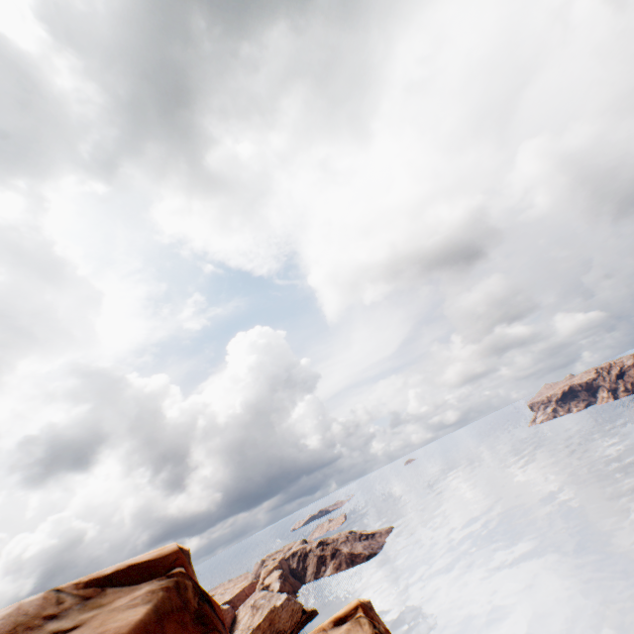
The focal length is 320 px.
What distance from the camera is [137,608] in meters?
7.43

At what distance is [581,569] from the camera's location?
48531 mm

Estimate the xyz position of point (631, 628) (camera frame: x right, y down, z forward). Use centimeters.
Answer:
(3504, 3471, 3531)

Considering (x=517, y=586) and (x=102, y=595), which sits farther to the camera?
(x=517, y=586)

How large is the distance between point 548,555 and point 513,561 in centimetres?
652

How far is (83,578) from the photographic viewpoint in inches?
325

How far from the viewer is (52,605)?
7.25 m

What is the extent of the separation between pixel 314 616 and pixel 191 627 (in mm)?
96806

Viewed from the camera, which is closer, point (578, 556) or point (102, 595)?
point (102, 595)

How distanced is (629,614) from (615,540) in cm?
1820

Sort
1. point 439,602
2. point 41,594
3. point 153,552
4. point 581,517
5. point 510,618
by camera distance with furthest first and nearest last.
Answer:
point 581,517, point 439,602, point 510,618, point 153,552, point 41,594

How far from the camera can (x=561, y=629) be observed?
39.7m

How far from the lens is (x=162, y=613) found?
7.54 metres

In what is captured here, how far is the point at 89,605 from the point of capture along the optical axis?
24.4 ft

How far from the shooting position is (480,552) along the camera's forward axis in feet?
227

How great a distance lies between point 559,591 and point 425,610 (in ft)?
78.1

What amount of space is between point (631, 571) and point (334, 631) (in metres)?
49.4

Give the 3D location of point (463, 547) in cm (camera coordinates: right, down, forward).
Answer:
(3492, 5504, 7575)

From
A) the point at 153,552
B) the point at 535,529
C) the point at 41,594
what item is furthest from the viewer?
the point at 535,529

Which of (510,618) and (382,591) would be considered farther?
(382,591)

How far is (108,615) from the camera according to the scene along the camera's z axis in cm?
716

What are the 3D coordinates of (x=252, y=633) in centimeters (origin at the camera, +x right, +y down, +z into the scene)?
(-1432, 6983, 6994)

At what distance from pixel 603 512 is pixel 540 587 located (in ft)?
78.1
